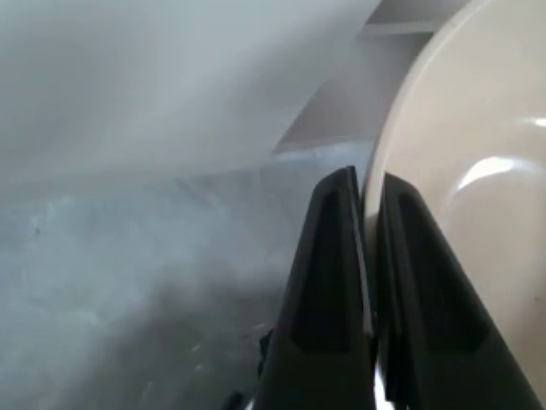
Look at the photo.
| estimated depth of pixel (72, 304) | 0.709 m |
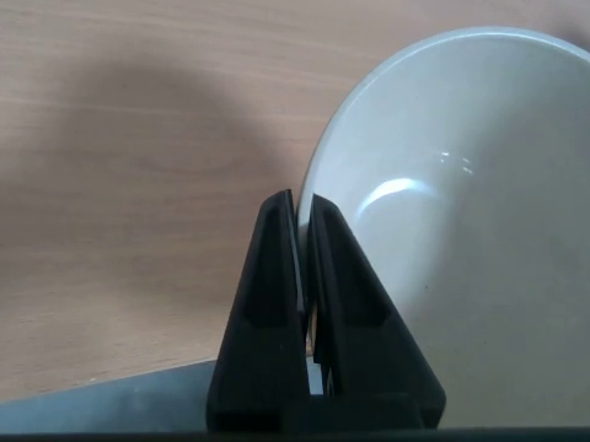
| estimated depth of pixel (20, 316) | 0.140 m |
